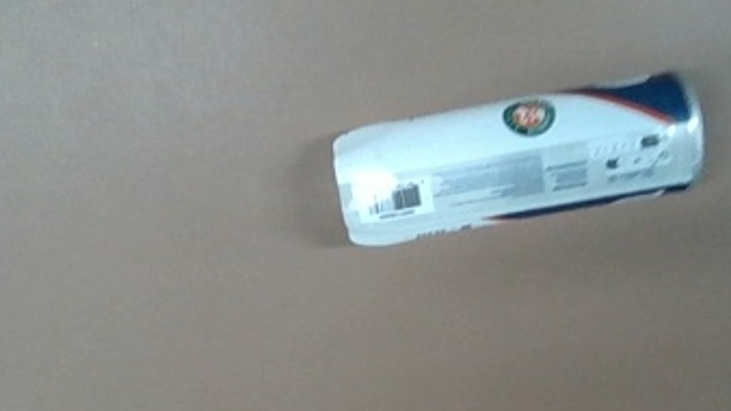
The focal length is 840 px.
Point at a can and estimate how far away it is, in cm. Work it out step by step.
Location: (530, 156)
Opposite edges: (340, 191), (702, 125)
Apparent size = sqrt((702 - 340)^2 + (191 - 125)^2) = 368 px
True size: about 21.2 cm
Distance from the camera = focal length * true size / apparent size = 840 * 21.2 / 368 = 48.4 cm
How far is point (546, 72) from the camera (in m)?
0.54
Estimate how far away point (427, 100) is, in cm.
55.1
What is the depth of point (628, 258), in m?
0.57
